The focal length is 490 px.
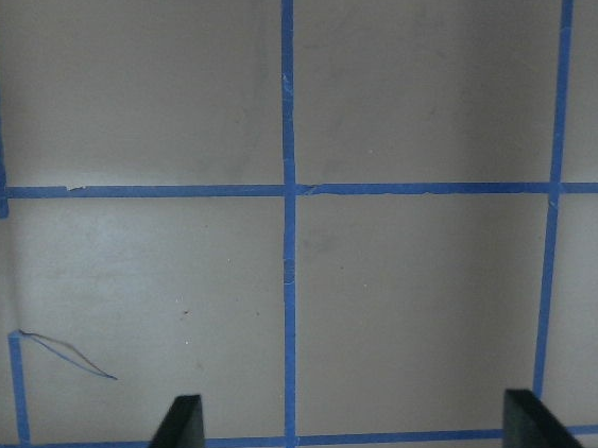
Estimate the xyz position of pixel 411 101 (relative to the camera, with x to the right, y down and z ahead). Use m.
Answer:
(0.098, -0.106, 0.426)

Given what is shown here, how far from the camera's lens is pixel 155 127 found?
425 millimetres

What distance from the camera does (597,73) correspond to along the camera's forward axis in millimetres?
425

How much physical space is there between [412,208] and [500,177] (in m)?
0.084

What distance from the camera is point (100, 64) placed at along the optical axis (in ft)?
1.362

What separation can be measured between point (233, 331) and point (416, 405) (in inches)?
7.48

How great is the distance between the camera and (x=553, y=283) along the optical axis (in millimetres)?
456

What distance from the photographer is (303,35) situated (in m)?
0.415

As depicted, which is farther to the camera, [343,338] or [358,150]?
[343,338]

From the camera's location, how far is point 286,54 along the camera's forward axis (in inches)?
16.43

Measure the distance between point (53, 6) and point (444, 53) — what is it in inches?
12.84

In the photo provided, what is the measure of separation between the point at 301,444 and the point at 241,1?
405 mm

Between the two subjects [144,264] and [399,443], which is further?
[399,443]

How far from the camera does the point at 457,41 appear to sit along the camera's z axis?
41.9 centimetres

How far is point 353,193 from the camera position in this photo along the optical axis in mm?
438

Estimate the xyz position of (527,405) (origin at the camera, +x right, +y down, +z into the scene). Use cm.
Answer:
(6.1, 4.9, 13.0)

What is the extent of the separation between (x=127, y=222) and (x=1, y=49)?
0.173m

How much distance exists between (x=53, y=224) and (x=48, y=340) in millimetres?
107

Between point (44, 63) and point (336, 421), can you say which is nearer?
point (44, 63)

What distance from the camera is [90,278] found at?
17.49 inches

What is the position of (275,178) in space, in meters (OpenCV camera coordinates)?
(-0.020, -0.040, 0.434)
